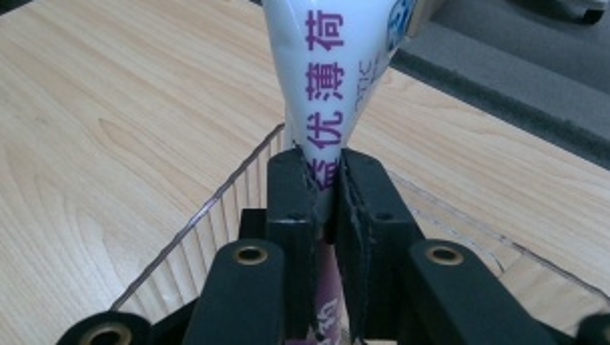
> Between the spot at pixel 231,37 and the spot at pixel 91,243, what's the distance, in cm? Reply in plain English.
distance from the spot at pixel 231,37 to the spot at pixel 91,243 is roughly 20.6 centimeters
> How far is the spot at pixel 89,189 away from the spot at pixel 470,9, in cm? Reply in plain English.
Between the spot at pixel 89,189 and the spot at pixel 470,9, the distance is 159.5 centimeters.
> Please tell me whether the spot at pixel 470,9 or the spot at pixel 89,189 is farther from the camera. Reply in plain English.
Of the spot at pixel 470,9 and the spot at pixel 89,189, the camera is farther from the spot at pixel 470,9.
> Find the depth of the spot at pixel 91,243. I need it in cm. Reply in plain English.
The spot at pixel 91,243 appears at a camera distance of 23.6 centimeters.
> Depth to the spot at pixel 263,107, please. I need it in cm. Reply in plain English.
In camera coordinates, the spot at pixel 263,107 has a depth of 31.4 centimeters.
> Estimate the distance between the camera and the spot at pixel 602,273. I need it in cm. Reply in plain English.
Seen from the camera, the spot at pixel 602,273 lies at a depth of 25.9 centimeters.
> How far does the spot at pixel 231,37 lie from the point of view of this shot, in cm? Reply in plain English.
The camera is separated from the spot at pixel 231,37 by 36.1 centimeters.
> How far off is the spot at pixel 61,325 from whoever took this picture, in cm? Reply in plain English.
The spot at pixel 61,325 has a depth from the camera of 20.9 centimeters.
